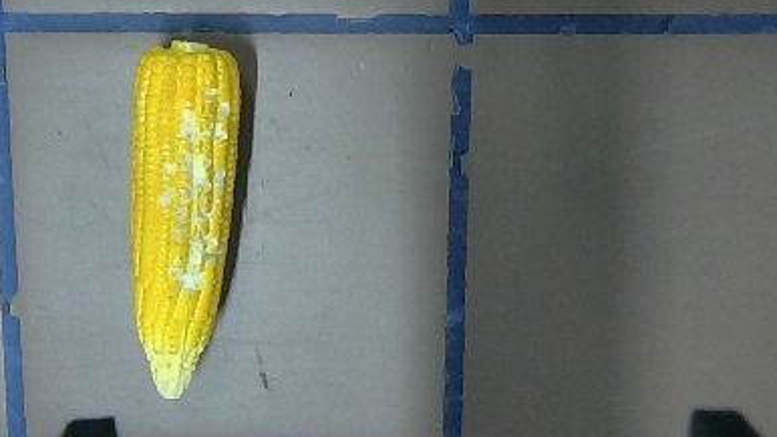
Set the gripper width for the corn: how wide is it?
4.8cm
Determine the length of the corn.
18.3cm
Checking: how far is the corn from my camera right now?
44.0cm
